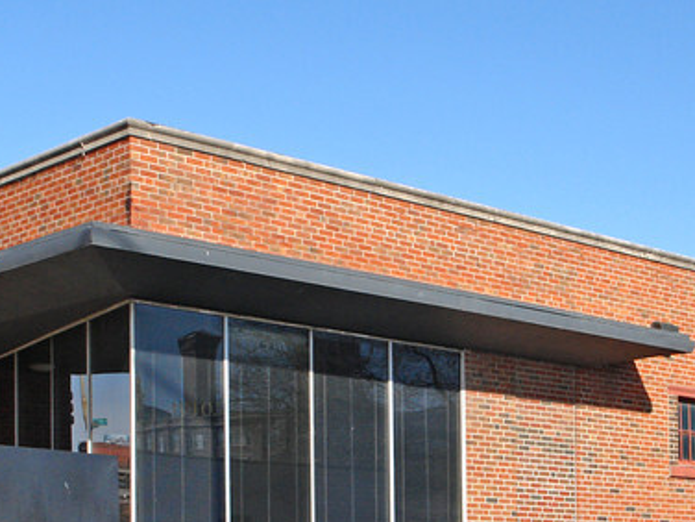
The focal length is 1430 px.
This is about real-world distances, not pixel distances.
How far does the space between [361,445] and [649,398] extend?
5.17 metres

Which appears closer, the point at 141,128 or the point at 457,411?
the point at 141,128

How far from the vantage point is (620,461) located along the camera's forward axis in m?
18.5

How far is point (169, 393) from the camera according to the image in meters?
14.3

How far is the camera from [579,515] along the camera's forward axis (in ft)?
58.8

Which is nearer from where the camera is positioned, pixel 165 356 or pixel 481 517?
pixel 165 356

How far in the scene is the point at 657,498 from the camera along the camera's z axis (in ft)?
62.3

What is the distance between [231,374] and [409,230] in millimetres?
2947

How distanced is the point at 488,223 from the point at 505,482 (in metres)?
3.15

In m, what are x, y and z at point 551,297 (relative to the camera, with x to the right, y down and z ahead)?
(2.57, 0.45, 17.90)

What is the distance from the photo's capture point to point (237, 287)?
14.0 meters

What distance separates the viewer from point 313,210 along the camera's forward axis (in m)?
15.5

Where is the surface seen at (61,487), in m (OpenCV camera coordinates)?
(-2.13, 1.69, 10.80)

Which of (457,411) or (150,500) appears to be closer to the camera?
(150,500)

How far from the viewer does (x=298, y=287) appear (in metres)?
14.0

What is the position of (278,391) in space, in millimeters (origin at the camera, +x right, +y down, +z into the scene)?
(-725, 1374, 15133)

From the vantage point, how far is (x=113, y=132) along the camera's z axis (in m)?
14.2

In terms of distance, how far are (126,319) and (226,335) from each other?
3.52 feet

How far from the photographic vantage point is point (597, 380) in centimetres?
1853

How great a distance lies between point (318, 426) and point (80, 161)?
370 centimetres

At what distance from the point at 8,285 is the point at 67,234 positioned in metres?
1.45
